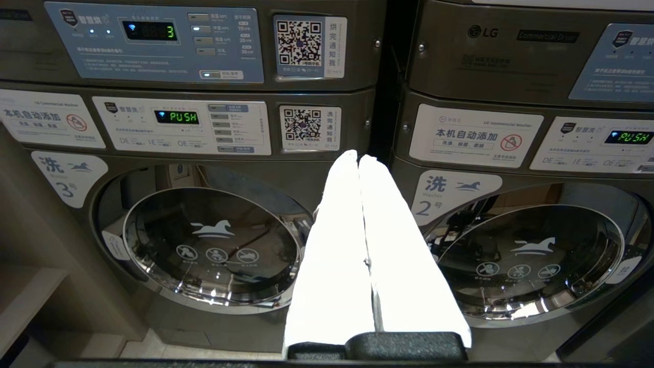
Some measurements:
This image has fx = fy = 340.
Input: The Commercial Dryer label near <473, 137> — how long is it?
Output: 19.6 cm
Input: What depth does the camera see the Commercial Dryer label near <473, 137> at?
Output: 55.6 cm
